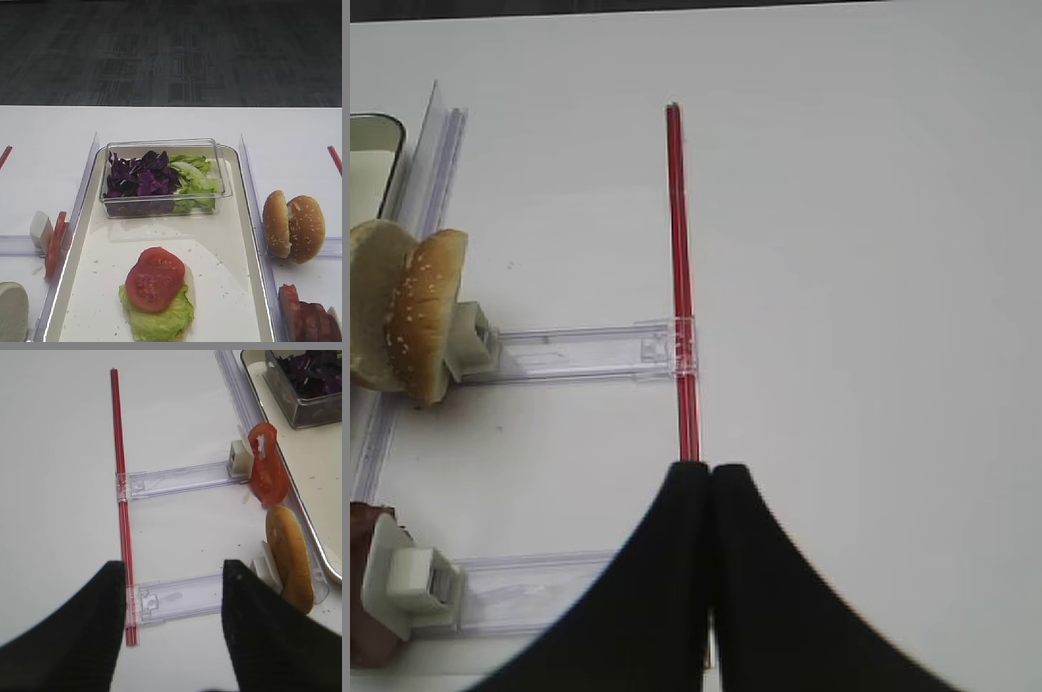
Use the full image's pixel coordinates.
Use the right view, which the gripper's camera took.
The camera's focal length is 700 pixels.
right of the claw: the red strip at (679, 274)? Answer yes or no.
no
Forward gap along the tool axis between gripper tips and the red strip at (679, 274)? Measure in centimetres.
27
